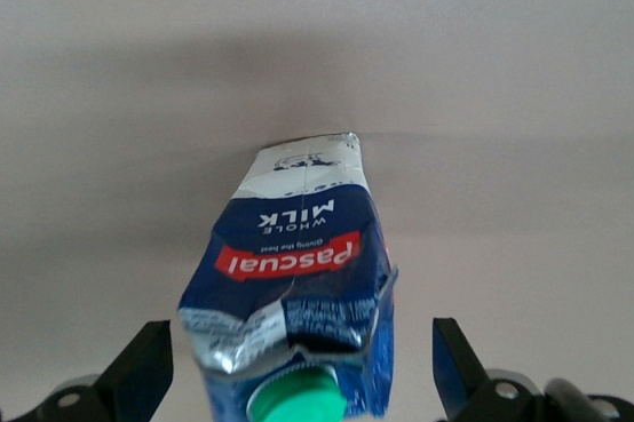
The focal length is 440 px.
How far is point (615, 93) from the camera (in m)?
0.312
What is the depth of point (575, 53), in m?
0.302
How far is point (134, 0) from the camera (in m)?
0.285
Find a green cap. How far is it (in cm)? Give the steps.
Location: (301, 404)
Edges: (252, 402), (346, 402)
Size in the image = 346 - 252 = 94 px
Physical size ≈ 3.1 cm
Depth = focal length · physical size / size in the image = 440 · 3.1 / 94 = 14.5 cm
